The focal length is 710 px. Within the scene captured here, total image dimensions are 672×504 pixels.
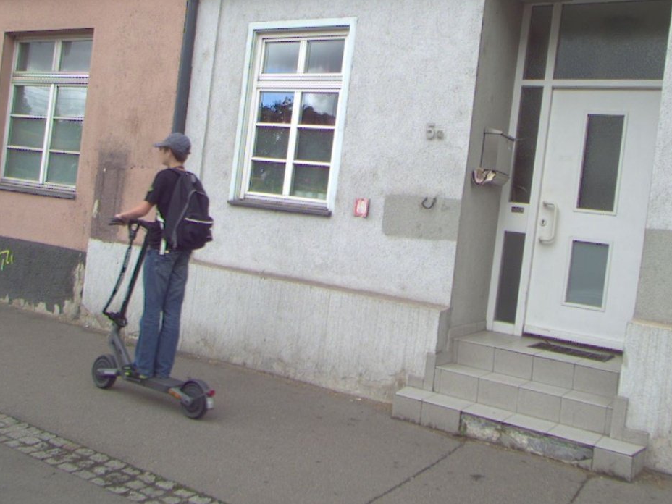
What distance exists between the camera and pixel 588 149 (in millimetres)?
6030

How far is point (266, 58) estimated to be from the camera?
6847 millimetres

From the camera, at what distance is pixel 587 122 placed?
606cm

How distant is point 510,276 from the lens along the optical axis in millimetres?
7167

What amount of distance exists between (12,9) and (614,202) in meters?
7.20

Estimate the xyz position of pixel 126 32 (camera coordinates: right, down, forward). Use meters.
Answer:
(-2.24, -2.26, 7.58)

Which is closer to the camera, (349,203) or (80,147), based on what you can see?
(349,203)

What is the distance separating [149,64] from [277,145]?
163cm

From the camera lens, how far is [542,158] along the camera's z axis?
7482 millimetres

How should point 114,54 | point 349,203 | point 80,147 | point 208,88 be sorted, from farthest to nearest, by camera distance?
point 80,147, point 114,54, point 208,88, point 349,203

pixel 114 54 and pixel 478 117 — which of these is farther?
pixel 114 54

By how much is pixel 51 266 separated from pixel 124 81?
7.14 feet

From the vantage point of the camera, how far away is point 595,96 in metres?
6.00

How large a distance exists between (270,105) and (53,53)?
3.08 m

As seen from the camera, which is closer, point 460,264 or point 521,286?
point 460,264

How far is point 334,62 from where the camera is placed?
22.1 ft

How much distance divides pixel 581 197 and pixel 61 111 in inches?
232

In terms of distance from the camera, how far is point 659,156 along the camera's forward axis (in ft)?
16.3

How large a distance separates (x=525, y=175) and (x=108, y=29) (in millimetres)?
4736

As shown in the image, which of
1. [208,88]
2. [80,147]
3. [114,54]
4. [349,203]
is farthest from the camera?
[80,147]

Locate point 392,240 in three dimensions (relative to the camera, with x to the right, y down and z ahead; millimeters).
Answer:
(473, -97, 5963)

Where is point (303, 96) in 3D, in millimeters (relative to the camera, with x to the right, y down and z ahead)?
(-296, -1386, 6585)

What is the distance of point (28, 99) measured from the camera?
8711mm
